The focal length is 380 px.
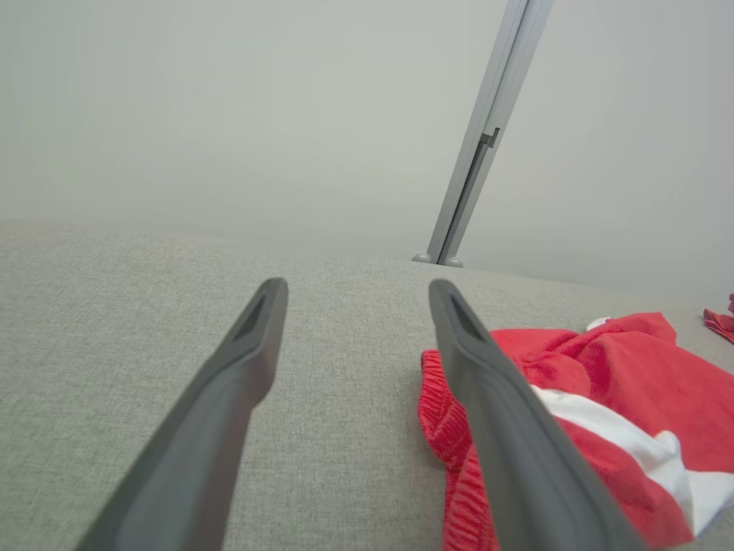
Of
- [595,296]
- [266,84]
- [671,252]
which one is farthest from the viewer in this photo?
[671,252]

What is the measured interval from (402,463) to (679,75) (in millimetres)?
777

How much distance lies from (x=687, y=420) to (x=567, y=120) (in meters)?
0.559

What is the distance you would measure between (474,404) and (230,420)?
4.7 centimetres

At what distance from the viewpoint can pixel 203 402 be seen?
66 mm

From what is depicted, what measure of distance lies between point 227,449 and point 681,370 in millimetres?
300

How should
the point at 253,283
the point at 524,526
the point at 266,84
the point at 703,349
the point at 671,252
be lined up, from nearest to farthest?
the point at 524,526 → the point at 253,283 → the point at 703,349 → the point at 266,84 → the point at 671,252

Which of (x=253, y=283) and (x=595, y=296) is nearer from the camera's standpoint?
(x=253, y=283)

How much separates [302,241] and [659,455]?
62.4 cm

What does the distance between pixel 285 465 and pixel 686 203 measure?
894mm

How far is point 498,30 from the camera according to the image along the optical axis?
55.0 cm

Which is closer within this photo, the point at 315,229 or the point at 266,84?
the point at 266,84

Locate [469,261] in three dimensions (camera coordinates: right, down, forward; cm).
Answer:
(21.0, -2.9, 76.4)

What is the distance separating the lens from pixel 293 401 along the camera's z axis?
22.8 cm

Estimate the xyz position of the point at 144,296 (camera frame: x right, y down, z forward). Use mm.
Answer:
(-172, 16, 286)

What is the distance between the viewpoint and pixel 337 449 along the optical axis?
20.7 centimetres

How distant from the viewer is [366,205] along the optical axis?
0.683 m

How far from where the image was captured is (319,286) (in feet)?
1.129

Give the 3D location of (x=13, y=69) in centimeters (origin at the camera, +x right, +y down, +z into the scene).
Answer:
(-53.4, -31.1, 52.9)

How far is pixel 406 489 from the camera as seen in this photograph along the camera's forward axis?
196mm

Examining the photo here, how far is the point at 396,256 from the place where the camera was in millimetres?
741

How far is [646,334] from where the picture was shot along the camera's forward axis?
265mm
